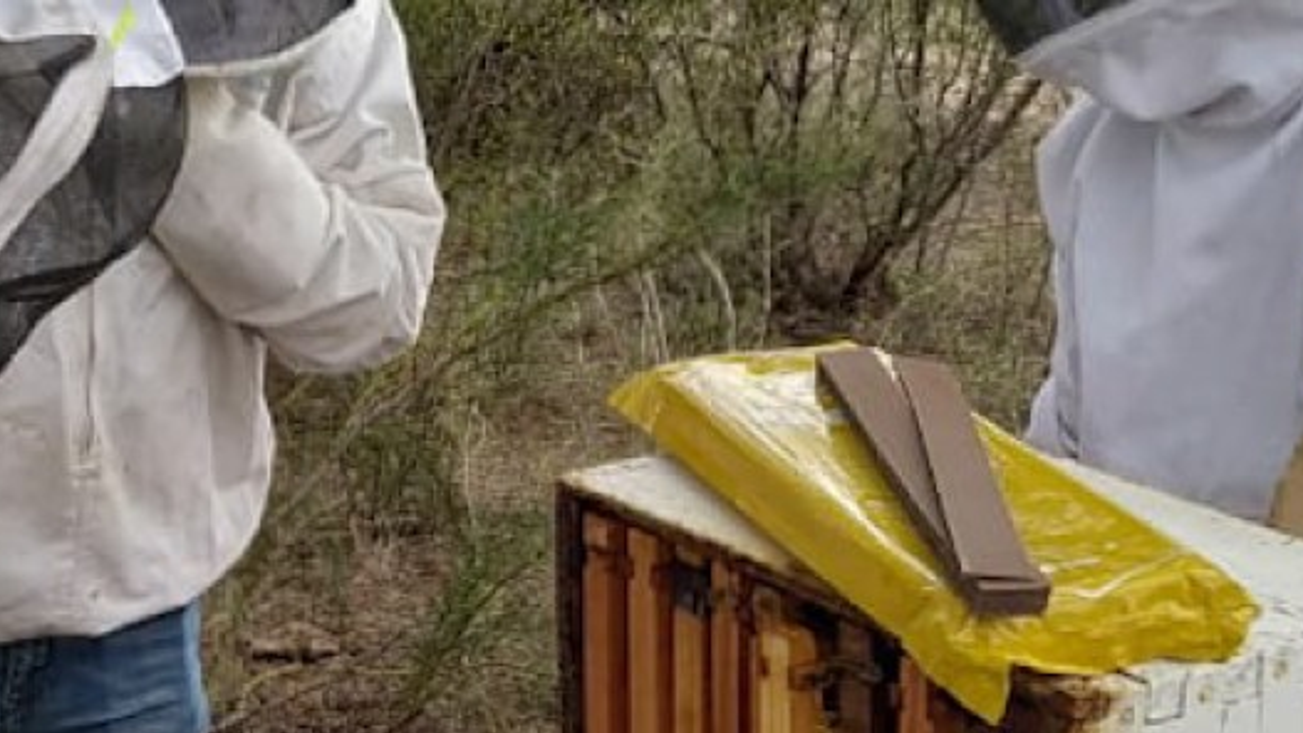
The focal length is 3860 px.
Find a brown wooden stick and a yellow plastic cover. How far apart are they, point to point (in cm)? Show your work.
Brown wooden stick: pixel (940, 474), depth ≈ 191.3 cm
Yellow plastic cover: pixel (893, 563), depth ≈ 185.6 cm
Gap across the image ≈ 5.5 cm
Depth gap = 191.3 − 185.6 = 5.7 cm
Straight-line distance = √(gap across the image² + depth gap²) = √(5.5² + 5.7²) = 7.9 cm
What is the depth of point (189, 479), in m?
2.954
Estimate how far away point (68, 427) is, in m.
2.841
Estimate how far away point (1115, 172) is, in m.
2.778
